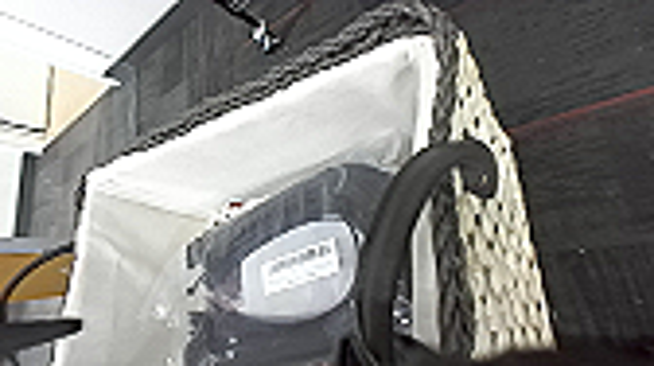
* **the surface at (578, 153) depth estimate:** 22.6 in
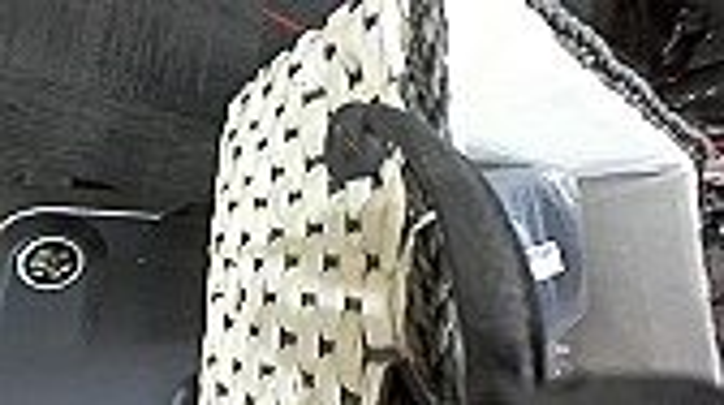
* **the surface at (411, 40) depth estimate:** 5.9 in
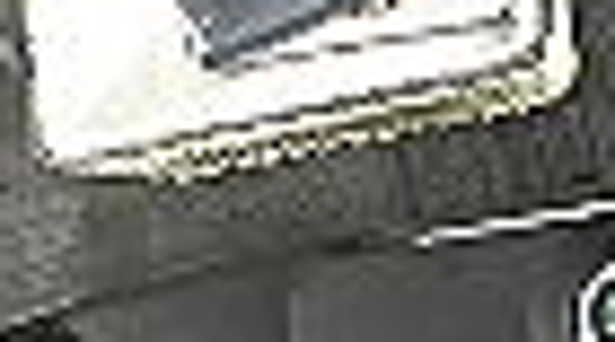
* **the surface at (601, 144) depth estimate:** 23.3 in
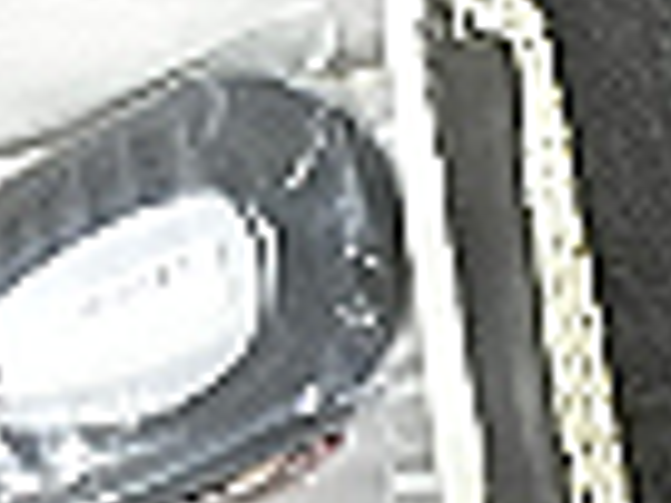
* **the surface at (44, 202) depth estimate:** 14.7 in
